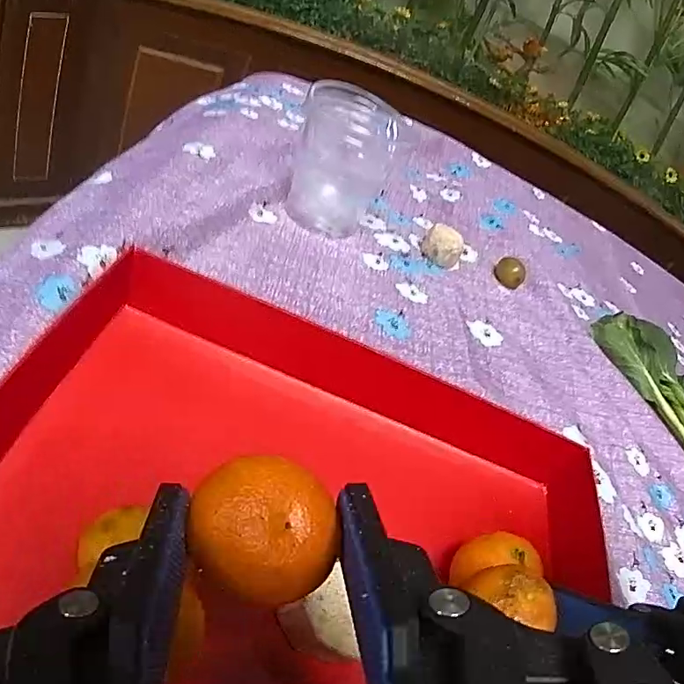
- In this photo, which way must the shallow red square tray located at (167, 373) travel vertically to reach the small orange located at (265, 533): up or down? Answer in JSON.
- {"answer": "down"}
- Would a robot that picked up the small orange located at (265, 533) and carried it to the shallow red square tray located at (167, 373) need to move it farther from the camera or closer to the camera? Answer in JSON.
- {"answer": "farther"}
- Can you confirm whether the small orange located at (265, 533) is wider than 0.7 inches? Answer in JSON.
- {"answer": true}
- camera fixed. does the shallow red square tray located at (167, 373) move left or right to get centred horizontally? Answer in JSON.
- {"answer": "right"}
